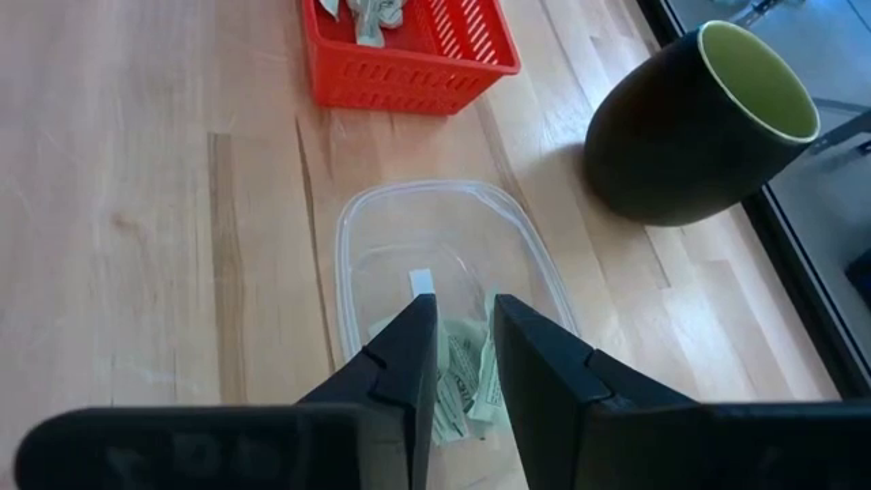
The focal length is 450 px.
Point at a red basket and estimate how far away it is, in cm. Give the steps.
Position in the image: (440, 82)
Edges: (309, 57), (517, 57)
Size in the image = 517 − 309 = 208 px
Real size ≈ 10.9 cm
Depth = focal length × real size ÷ size in the image = 450 × 10.9 ÷ 208 = 23.6 cm
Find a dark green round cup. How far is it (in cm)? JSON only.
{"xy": [705, 121], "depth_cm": 22.4}
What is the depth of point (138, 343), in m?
0.170
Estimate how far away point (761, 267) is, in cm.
34.7
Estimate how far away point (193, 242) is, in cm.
19.3
